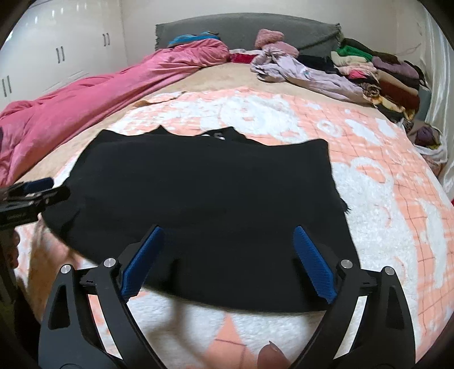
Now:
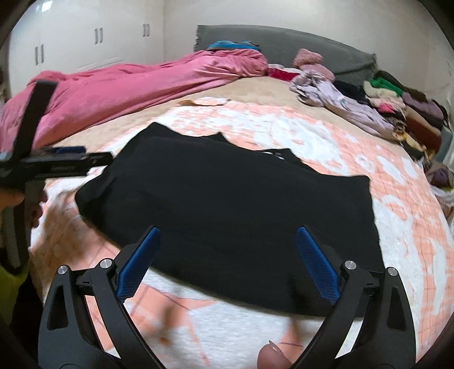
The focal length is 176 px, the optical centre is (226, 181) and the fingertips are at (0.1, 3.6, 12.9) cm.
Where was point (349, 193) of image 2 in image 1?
[303, 161]
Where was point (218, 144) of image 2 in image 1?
[159, 137]
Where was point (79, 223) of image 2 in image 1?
[56, 245]
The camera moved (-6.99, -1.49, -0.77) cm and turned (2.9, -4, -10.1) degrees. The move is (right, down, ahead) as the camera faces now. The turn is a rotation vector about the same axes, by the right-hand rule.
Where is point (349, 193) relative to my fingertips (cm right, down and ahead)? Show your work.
Same point in image 1: (303, 161)
Lens distortion: too large to triangulate
Depth by eye ≈ 22.9 cm
Right of the camera ≈ 19.5 cm
Down from the camera ≈ 1.9 cm
Offset = (right, down, depth) - fingertips = (19.5, 1.9, 22.9) - (0.1, 3.6, 12.9) = (19.4, -1.7, 10.0) cm
If I closed now, would that point be between the fingertips? no
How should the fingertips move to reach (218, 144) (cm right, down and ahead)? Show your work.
Same point in image 1: (159, 137)
Lens distortion: too large to triangulate
Depth by eye ≈ 29.6 cm
Right of the camera = (x - centre x) * depth / focal length = (218 - 226) * 29.6 / 176 = -1.3 cm
Down from the camera = (y - centre y) * depth / focal length = (144 - 181) * 29.6 / 176 = -6.2 cm
Offset = (right, down, depth) - fingertips = (-1.3, -6.2, 29.6) - (0.1, 3.6, 12.9) = (-1.4, -9.8, 16.7) cm
If I closed now, would that point be between the fingertips? no
